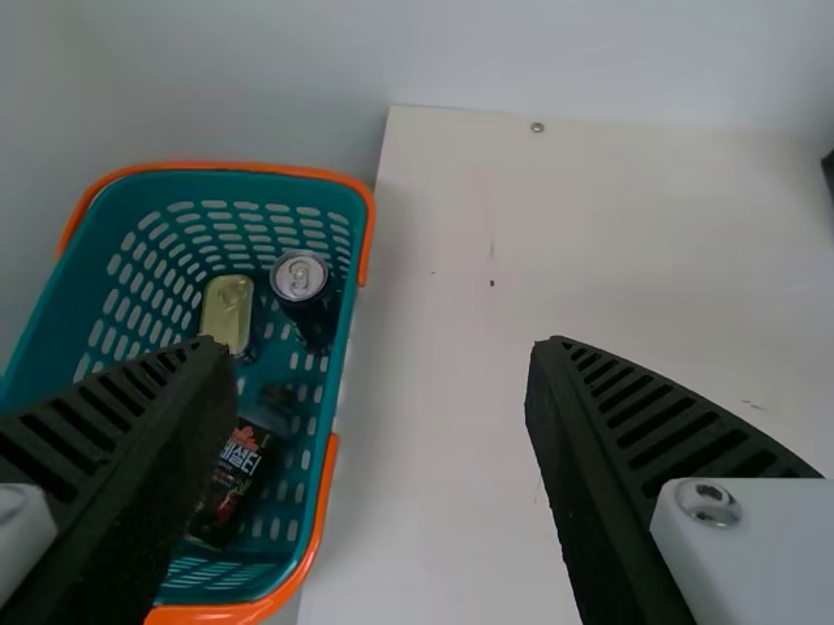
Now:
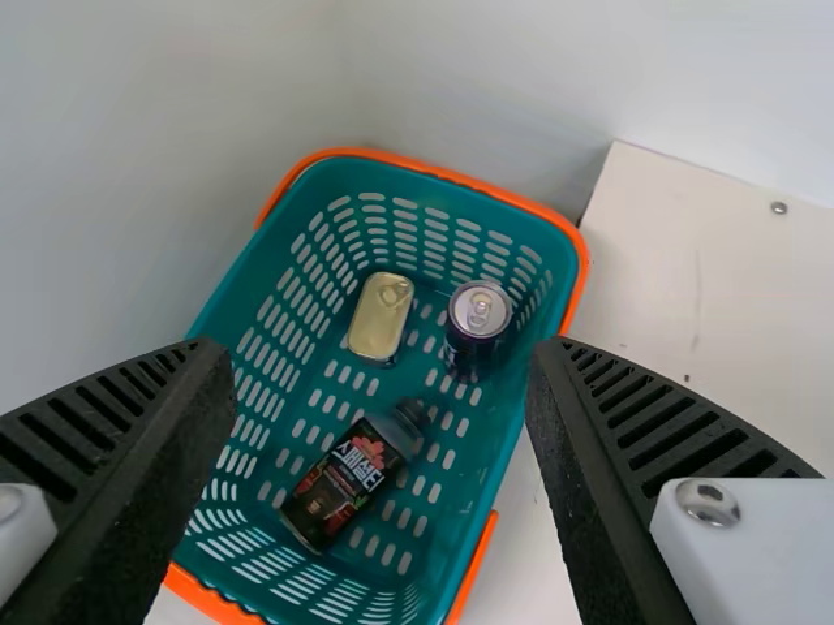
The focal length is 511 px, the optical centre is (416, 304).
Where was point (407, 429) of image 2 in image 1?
[277, 410]
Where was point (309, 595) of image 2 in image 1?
[204, 581]
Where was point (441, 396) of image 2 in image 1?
[306, 374]
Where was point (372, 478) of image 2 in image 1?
[249, 461]
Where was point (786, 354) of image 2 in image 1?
[566, 242]
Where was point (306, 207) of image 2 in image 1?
[111, 228]
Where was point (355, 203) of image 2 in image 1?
[166, 217]
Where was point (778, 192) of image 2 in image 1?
[533, 114]
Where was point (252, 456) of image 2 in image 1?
hidden
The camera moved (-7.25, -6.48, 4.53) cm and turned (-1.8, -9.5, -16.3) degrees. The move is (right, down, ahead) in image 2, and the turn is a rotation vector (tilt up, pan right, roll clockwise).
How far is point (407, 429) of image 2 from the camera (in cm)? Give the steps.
In image 1: (277, 410)
Lens distortion: small
Corrected for the turn = (277, 410) rotated by (1.8, 9.5, 16.3) degrees = (344, 360)
Parallax in y = 360 - 429 = -69 px
Pixels from centre = 360 - 304 = 56 px
Depth = (focal length × move down - pixels from centre × move ahead) / parallax = (511 × (-6.48) - 56 × 4.53) / (-69) = (-3311.28 - 253.68) / (-69) = -3564.96 / (-69) = 51.7 cm
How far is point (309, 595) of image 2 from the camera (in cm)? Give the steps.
In image 1: (204, 581)
Lens distortion: small
Corrected for the turn = (204, 581) rotated by (1.8, 9.5, 16.3) degrees = (239, 491)
Parallax in y = 491 - 595 = -104 px
Pixels from centre = 491 - 304 = 187 px
Depth = (focal length × move down - pixels from centre × move ahead) / parallax = (511 × (-6.48) - 187 × 4.53) / (-104) = (-3311.28 - 847.11) / (-104) = -4158.39 / (-104) = 40.0 cm
